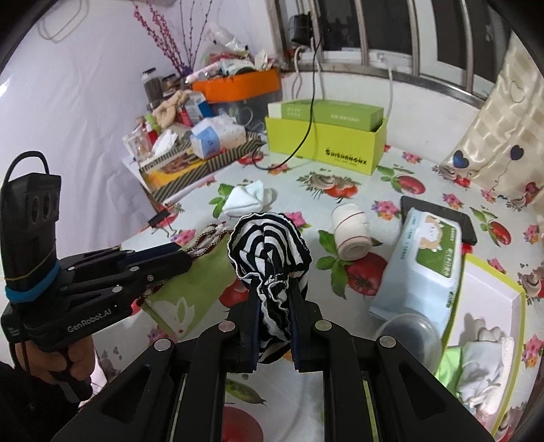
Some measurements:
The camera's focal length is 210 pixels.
**Question:** What distance separates the wipes pack seen at (425, 258) from the camera?
[A] 3.3 in
[B] 9.8 in
[C] 4.7 in
[D] 6.8 in
**Answer:** D

**Question:** Let me know the depth of the surface at (256, 379).
[A] 7.0 in
[B] 11.0 in
**Answer:** A

**Question:** How far are the surface at (310, 336) and the wipes pack seen at (425, 258) from each other?
[A] 6.9 in
[B] 17.2 in
[C] 27.3 in
[D] 10.9 in
**Answer:** A

**Question:** how far is the surface at (256, 379) from the surface at (418, 251) in real life
[A] 3.2 in
[B] 5.2 in
[C] 13.7 in
[D] 8.4 in
**Answer:** D

**Question:** Please tell me the depth of the surface at (418, 251) as seen from the camera.
[A] 2.4 in
[B] 3.5 in
[C] 7.1 in
[D] 5.0 in
**Answer:** C

